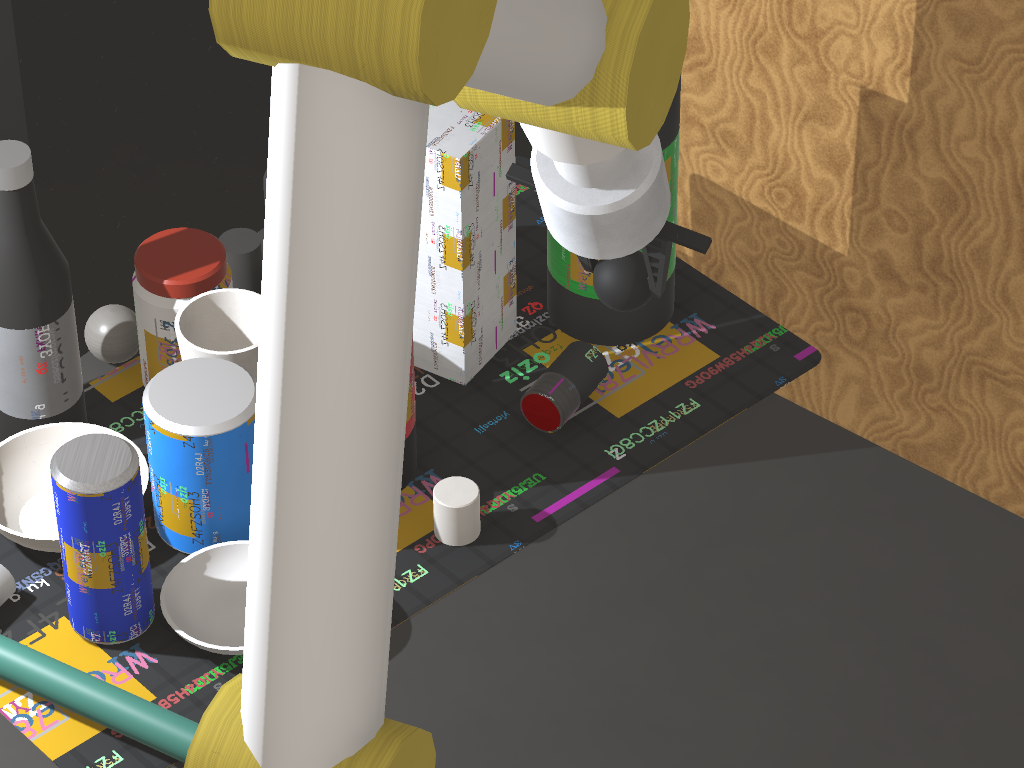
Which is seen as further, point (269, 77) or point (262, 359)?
point (269, 77)

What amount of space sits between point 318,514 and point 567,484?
22.03 inches

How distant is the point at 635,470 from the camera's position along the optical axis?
2187mm

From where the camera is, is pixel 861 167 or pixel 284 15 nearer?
pixel 284 15

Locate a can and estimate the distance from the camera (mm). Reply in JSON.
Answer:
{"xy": [201, 451], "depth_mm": 2065}

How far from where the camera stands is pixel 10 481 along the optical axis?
7.090ft

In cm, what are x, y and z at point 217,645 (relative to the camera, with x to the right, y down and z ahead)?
(-18.1, 16.1, 206.0)

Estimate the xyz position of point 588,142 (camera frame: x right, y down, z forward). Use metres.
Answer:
(0.042, -0.133, 1.845)

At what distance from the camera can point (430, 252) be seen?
86.40 inches

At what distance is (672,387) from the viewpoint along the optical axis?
88.61 inches

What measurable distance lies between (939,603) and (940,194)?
1.445 feet

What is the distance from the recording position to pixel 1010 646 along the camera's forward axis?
6.767 ft

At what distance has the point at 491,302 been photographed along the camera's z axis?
2.244 metres

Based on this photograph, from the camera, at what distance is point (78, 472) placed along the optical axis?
1.989m

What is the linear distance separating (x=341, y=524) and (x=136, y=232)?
6.645ft

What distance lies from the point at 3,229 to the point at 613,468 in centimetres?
42.4

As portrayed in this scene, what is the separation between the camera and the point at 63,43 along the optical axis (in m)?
3.896

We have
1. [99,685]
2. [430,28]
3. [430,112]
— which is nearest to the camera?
[430,28]
